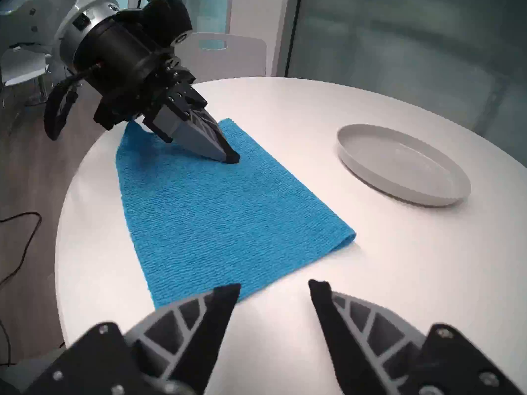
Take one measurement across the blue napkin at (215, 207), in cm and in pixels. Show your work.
Physical span: about 16.0 cm
Edges: (125, 217), (315, 196)
Span in pixels = sqrt((315 - 125)^2 + (217 - 196)^2) = 191 px
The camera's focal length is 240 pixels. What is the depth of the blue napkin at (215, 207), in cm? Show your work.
Depth = focal length * physical span / span in pixels = 240 * 16.0 / 191 = 20.1 cm
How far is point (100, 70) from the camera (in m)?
0.173
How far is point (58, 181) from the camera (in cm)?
130.5
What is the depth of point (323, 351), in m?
0.129
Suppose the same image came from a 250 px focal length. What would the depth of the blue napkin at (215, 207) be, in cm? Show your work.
Depth = focal length * physical span / span in pixels = 250 * 16.0 / 191 = 20.9 cm
